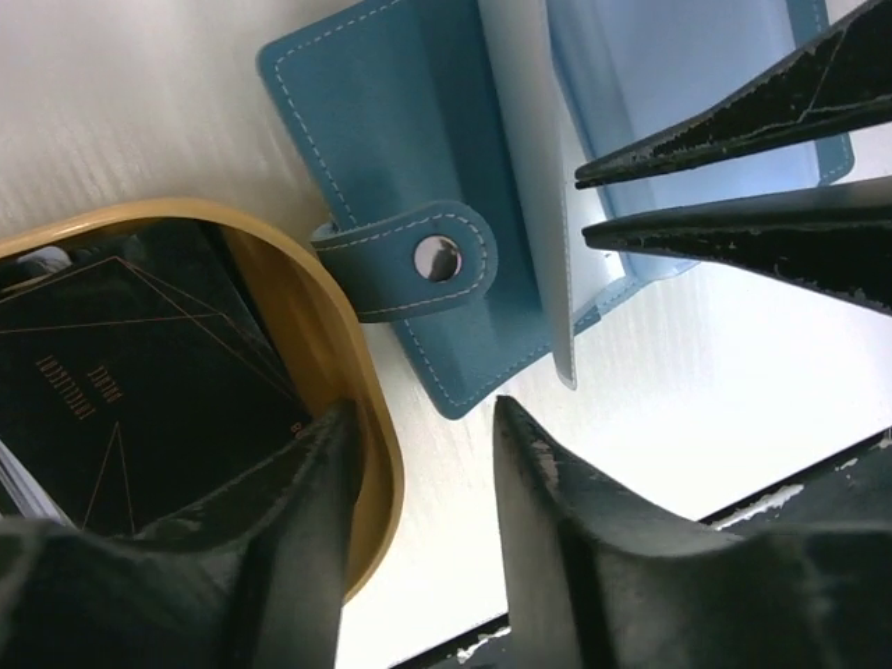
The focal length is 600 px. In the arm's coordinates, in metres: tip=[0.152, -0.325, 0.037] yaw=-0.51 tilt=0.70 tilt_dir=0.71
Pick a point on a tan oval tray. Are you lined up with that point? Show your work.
Tan oval tray: at (301, 303)
Where the gripper would land if it went straight down: (397, 378)
Error right in the picture ≈ -0.027 m
Error up in the picture ≈ 0.027 m
Picture right, in the arm's axes = (cos(yaw), sin(yaw)) = (cos(-0.51), sin(-0.51)) = (0.873, -0.488)
Picture up, in the arm's axes = (-sin(yaw), cos(yaw)) = (0.488, 0.873)
Move = error right * picture right + error up * picture up = -0.027 * (0.873, -0.488) + 0.027 * (0.488, 0.873) = (-0.010, 0.037) m
Target = tip + move = (0.152, -0.325) + (-0.010, 0.037) = (0.142, -0.288) m
Distance to move = sqrt((-0.010)^2 + 0.037^2) = 0.038 m
Lined up (within 0.02 m)? 0.038 >= 0.02, so no
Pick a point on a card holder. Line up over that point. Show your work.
Card holder: at (379, 75)
Where the gripper would land if it went straight down: (397, 378)
Error right in the picture ≈ -0.006 m
Error up in the picture ≈ 0.080 m
Picture right, in the arm's axes = (cos(yaw), sin(yaw)) = (cos(-0.51), sin(-0.51)) = (0.873, -0.488)
Picture up, in the arm's axes = (-sin(yaw), cos(yaw)) = (0.488, 0.873)
Move = error right * picture right + error up * picture up = -0.006 * (0.873, -0.488) + 0.080 * (0.488, 0.873) = (0.034, 0.073) m
Target = tip + move = (0.152, -0.325) + (0.034, 0.073) = (0.186, -0.252) m
Distance to move = sqrt(0.034^2 + 0.073^2) = 0.081 m
Already lined up (within 0.02 m)? 0.081 >= 0.02, so no
